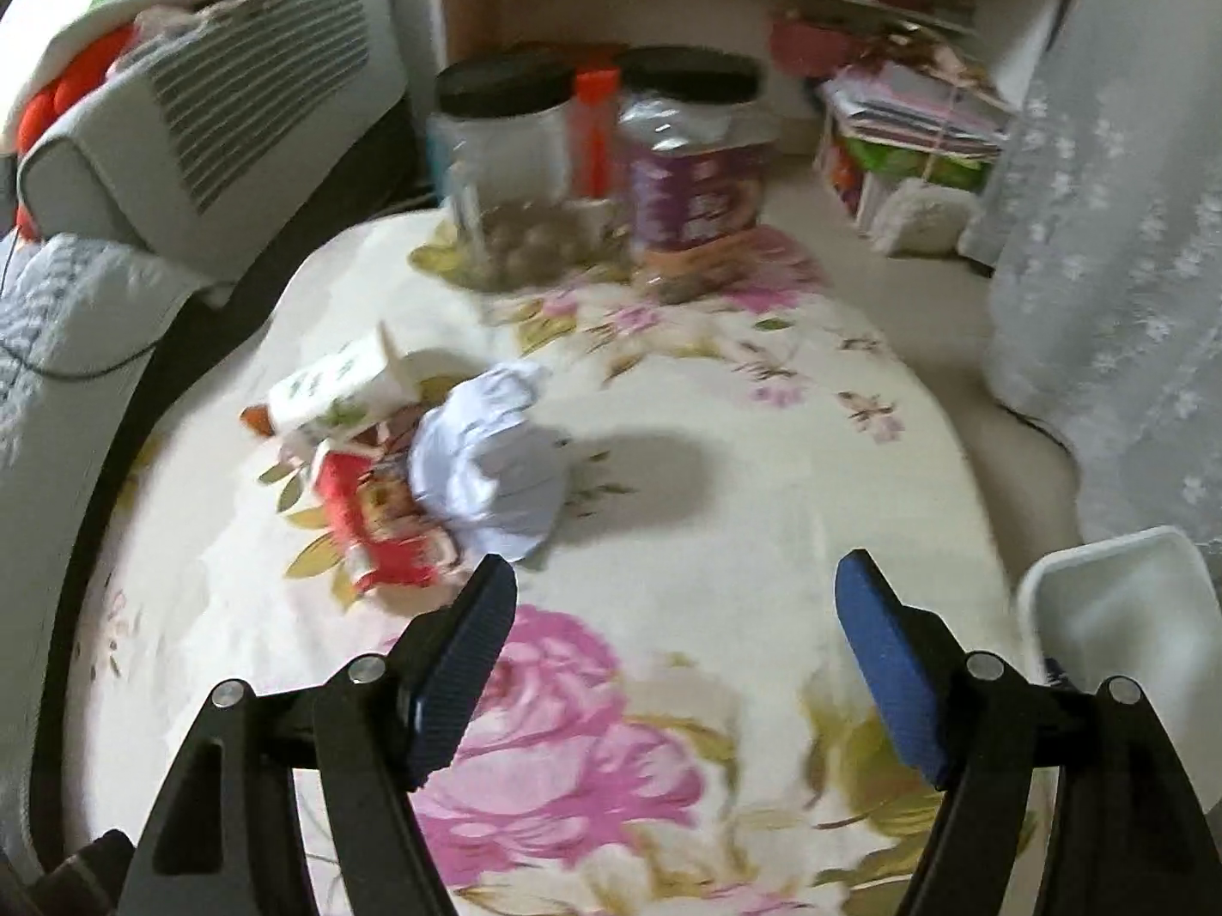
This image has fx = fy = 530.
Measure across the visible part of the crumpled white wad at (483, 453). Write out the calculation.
Actual span ≈ 8.9 cm
Opposite edges: (460, 384), (519, 561)
Span in pixels = √((519 - 460)² + (561 - 384)²) = 187 px
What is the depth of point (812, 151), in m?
1.15
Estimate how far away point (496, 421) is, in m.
0.20
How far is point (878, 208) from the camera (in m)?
0.87
